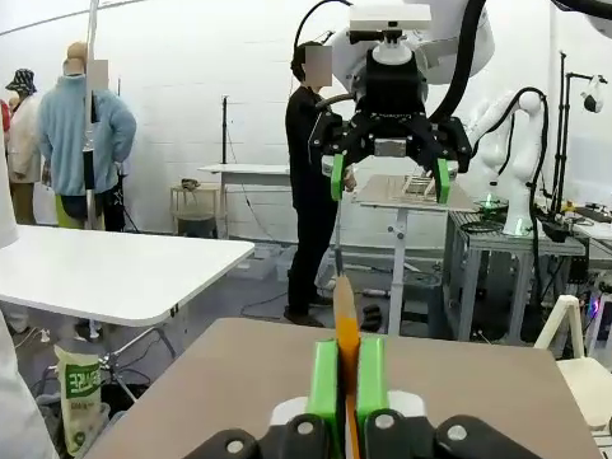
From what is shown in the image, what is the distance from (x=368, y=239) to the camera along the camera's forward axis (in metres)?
4.245

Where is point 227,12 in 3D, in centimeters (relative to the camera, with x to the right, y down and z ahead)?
(-80.1, -211.9, 414.4)

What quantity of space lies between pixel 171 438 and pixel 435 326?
214.7 centimetres

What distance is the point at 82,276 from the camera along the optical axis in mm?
1021

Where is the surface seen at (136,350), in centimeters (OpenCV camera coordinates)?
(-95.6, 66.2, 241.2)

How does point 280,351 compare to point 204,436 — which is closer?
point 204,436

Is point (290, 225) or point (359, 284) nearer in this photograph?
point (359, 284)

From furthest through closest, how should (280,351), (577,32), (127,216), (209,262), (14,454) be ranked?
1. (127,216)
2. (577,32)
3. (209,262)
4. (280,351)
5. (14,454)

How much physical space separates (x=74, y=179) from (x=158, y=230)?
2525 millimetres

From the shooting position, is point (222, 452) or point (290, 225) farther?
point (290, 225)

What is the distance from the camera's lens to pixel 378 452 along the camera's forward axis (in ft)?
0.322

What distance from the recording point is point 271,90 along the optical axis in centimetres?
419.5

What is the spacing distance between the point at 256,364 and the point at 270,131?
3.769 m

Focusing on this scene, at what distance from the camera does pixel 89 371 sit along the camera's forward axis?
1.553 metres

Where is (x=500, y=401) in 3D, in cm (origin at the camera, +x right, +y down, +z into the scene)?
(26.8, 23.9, 57.1)

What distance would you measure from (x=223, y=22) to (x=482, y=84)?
251.8cm

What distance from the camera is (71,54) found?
2.256m

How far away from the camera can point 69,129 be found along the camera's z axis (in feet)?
7.468

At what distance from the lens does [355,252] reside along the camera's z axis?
13.841ft

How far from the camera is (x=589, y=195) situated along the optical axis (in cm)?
222.9

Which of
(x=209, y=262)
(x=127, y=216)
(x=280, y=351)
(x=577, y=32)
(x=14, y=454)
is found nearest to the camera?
(x=14, y=454)

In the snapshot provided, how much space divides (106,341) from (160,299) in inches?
73.81

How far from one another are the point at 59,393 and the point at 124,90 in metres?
3.599
